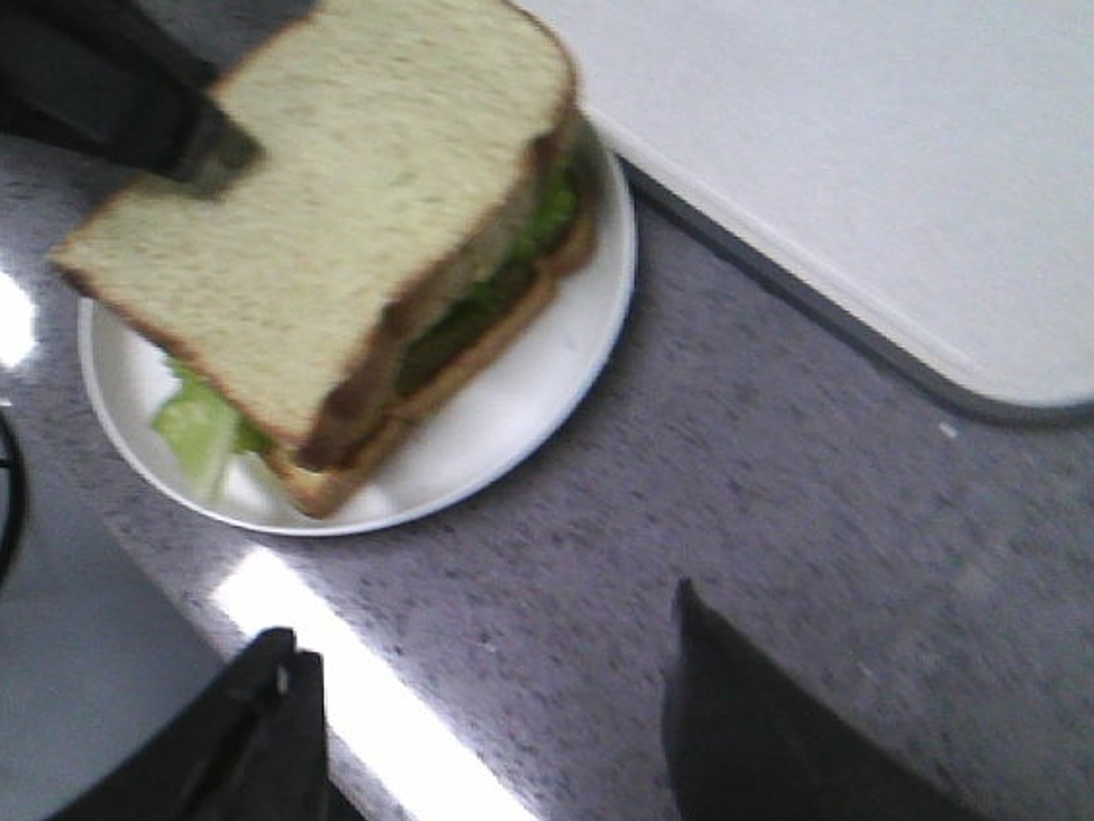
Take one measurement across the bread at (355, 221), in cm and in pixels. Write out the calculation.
Actual size ~ 13.8 cm
Edges: (202, 376), (545, 30)
Size in pixels = sqrt((545 - 202)**2 + (376 - 30)**2) = 487 px
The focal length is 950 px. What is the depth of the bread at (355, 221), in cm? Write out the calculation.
Depth = focal length * actual size / size in pixels = 950 * 13.8 / 487 = 26.9 cm
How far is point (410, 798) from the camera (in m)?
0.271
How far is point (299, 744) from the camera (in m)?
0.103
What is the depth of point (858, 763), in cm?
7.8
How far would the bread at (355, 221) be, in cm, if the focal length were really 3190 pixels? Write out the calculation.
Depth = focal length * actual size / size in pixels = 3190 * 13.8 / 487 = 90.4 cm
